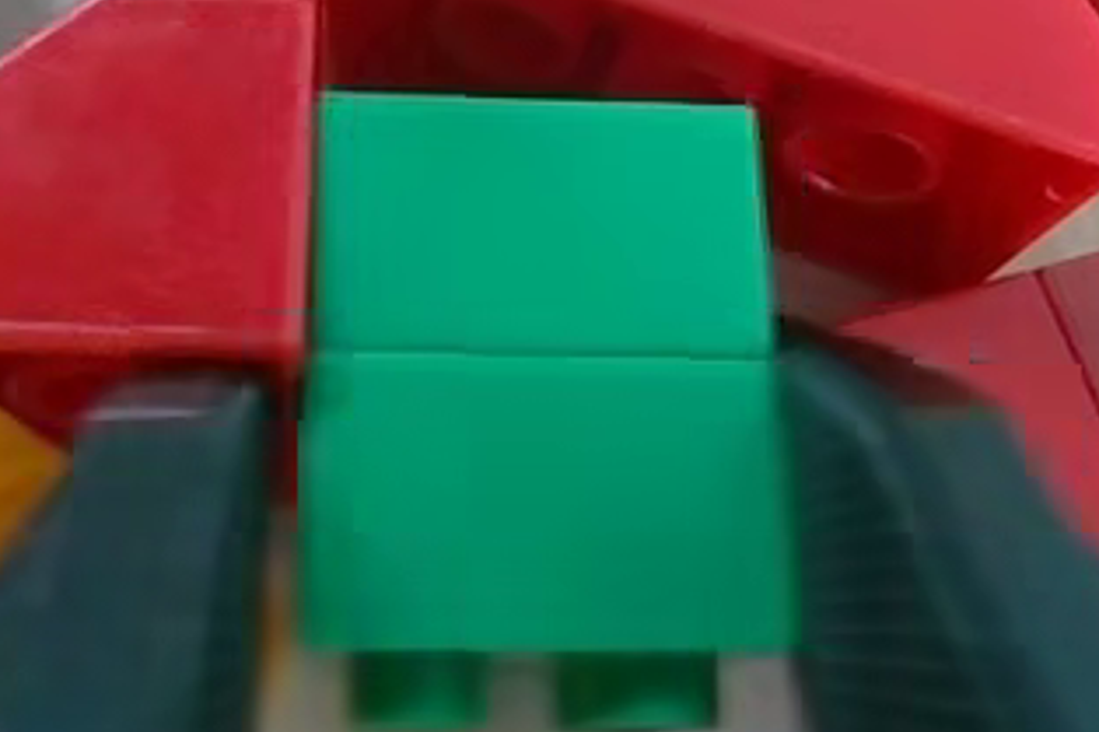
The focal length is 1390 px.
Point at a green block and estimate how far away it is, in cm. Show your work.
Pixel: (484, 225)
Endpoints: (318, 222), (766, 230)
Apparent size = sqrt((766 - 318)^2 + (230 - 222)^2) = 448 px
Physical size ≈ 3.0 cm
Distance = focal length * physical size / apparent size = 1390 * 3.0 / 448 = 9.3 cm
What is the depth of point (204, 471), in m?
0.075
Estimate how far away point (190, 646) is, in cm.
6.4
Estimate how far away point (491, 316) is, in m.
0.091
